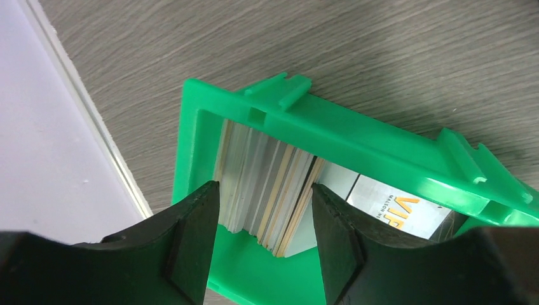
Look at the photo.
The gap between the jaw tips and the green tray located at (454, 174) is about 3in.
